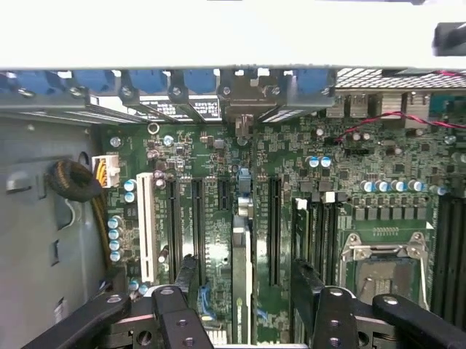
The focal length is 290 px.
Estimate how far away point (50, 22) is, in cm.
7.3
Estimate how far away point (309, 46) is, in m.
0.077
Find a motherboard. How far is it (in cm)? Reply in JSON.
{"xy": [306, 188], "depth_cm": 22.9}
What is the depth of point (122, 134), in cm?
22.5
